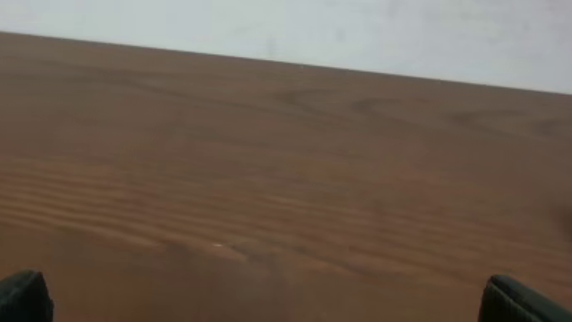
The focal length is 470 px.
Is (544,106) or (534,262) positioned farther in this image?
(544,106)

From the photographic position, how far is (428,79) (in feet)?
2.008

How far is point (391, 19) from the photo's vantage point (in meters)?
0.581

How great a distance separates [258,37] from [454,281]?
0.397m

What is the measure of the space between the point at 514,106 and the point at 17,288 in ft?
1.940

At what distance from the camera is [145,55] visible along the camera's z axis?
59.4cm

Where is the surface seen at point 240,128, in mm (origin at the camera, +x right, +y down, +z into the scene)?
(-46, -34, 468)

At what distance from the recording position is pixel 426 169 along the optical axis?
0.441 meters

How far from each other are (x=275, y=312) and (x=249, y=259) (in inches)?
1.80

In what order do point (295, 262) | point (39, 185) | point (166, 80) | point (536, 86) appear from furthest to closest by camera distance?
point (536, 86) → point (166, 80) → point (39, 185) → point (295, 262)

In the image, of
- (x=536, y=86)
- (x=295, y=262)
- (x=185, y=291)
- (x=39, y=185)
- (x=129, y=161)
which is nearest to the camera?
(x=185, y=291)

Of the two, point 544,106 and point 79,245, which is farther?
point 544,106

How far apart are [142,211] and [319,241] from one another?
13.7 centimetres

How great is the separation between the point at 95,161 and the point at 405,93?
367mm

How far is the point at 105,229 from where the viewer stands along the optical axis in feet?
1.097

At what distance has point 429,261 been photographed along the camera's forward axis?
34.5 centimetres

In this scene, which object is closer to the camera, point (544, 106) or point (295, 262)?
point (295, 262)

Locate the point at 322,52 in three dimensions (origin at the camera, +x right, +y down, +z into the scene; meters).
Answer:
(0.047, -0.144, 0.611)

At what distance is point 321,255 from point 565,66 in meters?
0.467

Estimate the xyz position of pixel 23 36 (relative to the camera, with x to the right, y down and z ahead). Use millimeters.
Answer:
(-362, -171, 609)

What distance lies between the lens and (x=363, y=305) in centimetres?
30.6

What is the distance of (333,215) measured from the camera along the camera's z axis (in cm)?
37.4

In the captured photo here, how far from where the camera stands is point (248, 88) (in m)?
0.544
